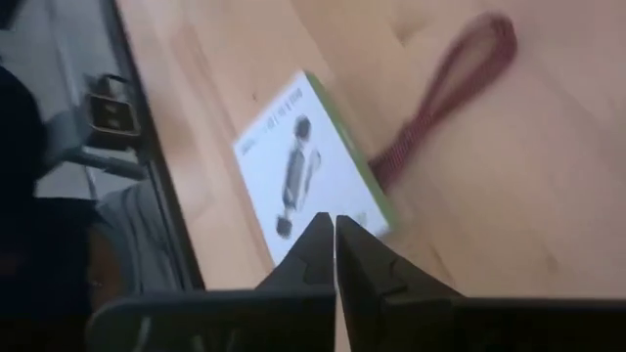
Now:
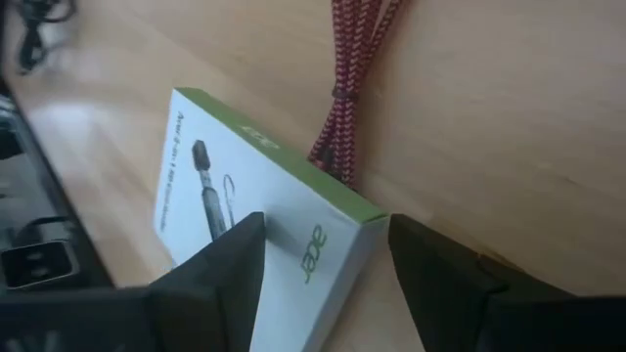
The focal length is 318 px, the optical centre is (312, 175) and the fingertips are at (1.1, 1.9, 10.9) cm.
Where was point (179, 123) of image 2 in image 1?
[296, 97]
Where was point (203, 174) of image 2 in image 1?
[300, 142]
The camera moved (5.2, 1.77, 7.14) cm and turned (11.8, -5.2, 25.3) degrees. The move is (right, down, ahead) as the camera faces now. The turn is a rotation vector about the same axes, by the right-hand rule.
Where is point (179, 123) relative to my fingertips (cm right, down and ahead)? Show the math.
In image 1: (296, 97)
Lens distortion: small
Without the rotation = (296, 97) rotated by (-11.8, 5.2, -25.3) degrees = (307, 170)
Disparity in x = 307 - 179 = 128 px
Pixels from centre = 307 - 312 = -5 px
Depth = (focal length * move right - pixels from centre * move ahead) / disparity = (318 * 5.2 - (-5) * 7.14) / 128 = (1653.6 - (-35.7)) / 128 = 1689.3 / 128 = 13.2 cm
Right of the camera = (x - centre x) * depth / focal length = (179 - 312) * 13.2 / 318 = -5.5 cm
Down from the camera = (y - centre y) * depth / focal length = (123 - 175) * 13.2 / 318 = -2.2 cm
From the fingertips = (right, down, depth) - fingertips = (-5.5, -2.2, 13.2) - (1.1, 1.9, 10.9) = (-6.6, -4.1, 2.3) cm
Between the fingers? no
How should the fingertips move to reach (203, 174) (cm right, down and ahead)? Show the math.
In image 1: (300, 142)
Lens distortion: small
Without the rotation = (300, 142) rotated by (-11.8, 5.2, -25.3) degrees = (329, 208)
Disparity in x = 329 - 203 = 126 px
Pixels from centre = 329 - 312 = 17 px
Depth = (focal length * move right - pixels from centre * move ahead) / disparity = (318 * 5.2 - 17 * 7.14) / 126 = (1653.6 - 121.38) / 126 = 1532.22 / 126 = 12.2 cm
Right of the camera = (x - centre x) * depth / focal length = (203 - 312) * 12.2 / 318 = -4.2 cm
Down from the camera = (y - centre y) * depth / focal length = (174 - 175) * 12.2 / 318 = 0.0 cm
From the fingertips = (right, down, depth) - fingertips = (-4.2, 0.0, 12.2) - (1.1, 1.9, 10.9) = (-5.3, -1.9, 1.3) cm
Between the fingers? no
